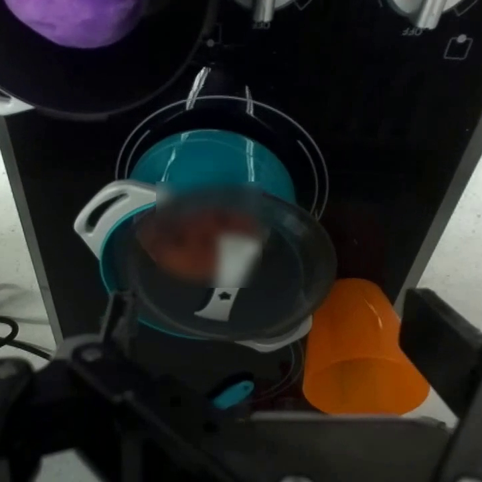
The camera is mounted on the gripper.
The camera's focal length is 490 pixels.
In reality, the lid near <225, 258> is one hundred eighteen millimetres wide.
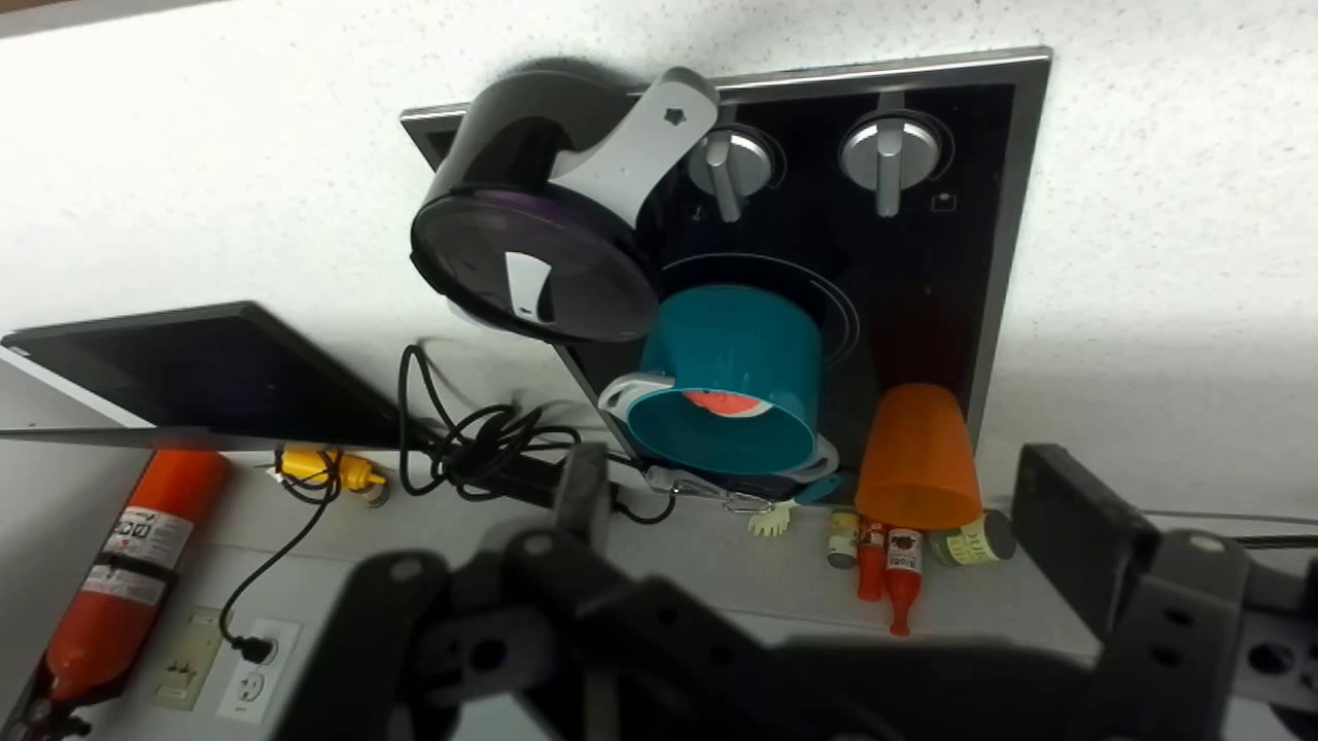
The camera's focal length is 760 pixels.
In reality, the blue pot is one hundred ten millimetres wide.
